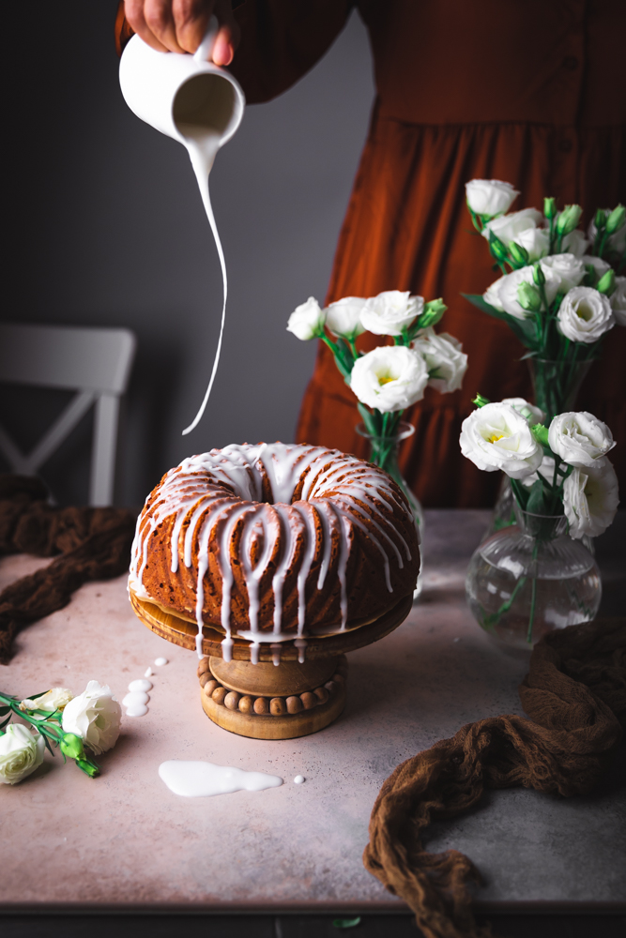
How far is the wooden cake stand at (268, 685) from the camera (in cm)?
92.1
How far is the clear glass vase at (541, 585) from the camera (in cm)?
105.8
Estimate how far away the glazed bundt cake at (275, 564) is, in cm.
82.9
